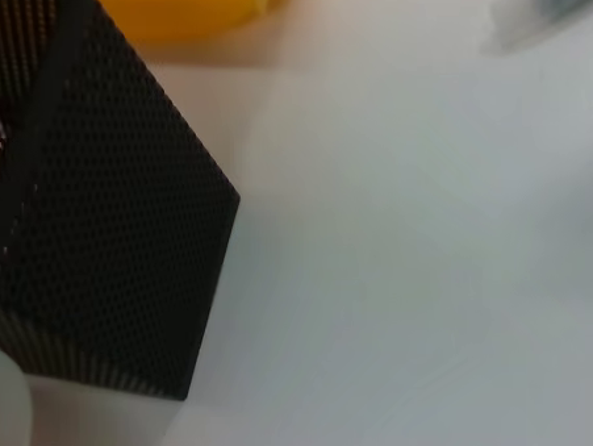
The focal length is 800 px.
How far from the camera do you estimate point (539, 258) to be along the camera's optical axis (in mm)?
235

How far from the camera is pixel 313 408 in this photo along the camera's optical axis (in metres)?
0.23

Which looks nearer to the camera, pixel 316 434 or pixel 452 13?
pixel 316 434

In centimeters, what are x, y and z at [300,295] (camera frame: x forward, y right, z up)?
(25.0, 0.1, -2.3)

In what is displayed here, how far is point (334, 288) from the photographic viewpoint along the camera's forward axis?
0.25m

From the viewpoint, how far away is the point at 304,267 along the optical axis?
0.25 metres

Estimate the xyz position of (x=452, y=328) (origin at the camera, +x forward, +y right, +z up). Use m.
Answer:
(0.233, 0.046, -0.031)

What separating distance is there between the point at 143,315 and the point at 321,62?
0.12 meters

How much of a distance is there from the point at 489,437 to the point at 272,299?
0.256ft

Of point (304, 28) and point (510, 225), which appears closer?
point (510, 225)

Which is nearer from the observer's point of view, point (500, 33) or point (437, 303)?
point (437, 303)

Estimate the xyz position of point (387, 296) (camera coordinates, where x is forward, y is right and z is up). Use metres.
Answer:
(0.243, 0.028, -0.023)

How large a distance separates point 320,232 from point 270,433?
0.07 meters

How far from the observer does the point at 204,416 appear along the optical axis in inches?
9.54

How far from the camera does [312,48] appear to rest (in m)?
0.29

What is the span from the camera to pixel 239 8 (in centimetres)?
26.9

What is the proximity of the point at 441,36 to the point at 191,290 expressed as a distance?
123mm

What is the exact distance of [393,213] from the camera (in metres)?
0.25

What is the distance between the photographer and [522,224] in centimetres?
24.1

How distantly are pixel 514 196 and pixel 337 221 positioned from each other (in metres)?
0.06
